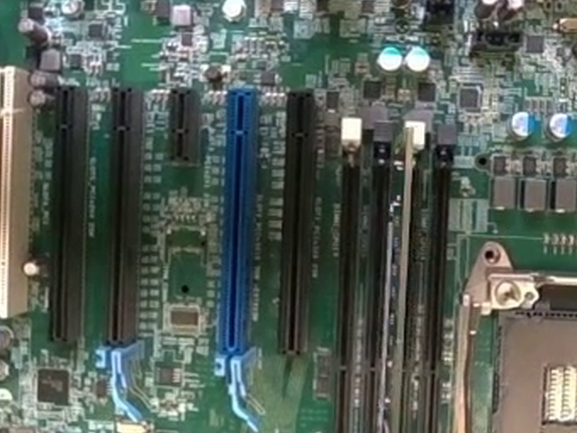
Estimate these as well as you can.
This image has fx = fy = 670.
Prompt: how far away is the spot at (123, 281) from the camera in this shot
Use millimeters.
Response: It's roughly 237 millimeters from the lens.

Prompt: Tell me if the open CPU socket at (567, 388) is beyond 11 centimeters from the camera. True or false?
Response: True

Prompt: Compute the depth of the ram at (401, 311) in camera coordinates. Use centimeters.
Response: Depth: 22.9 centimeters.

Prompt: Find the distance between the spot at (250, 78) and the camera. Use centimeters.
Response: 23.8 centimeters or so.

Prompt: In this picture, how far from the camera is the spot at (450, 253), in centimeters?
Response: 23.0 centimeters, roughly.

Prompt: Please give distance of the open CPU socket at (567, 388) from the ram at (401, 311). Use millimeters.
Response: Roughly 63 millimeters in a straight line.

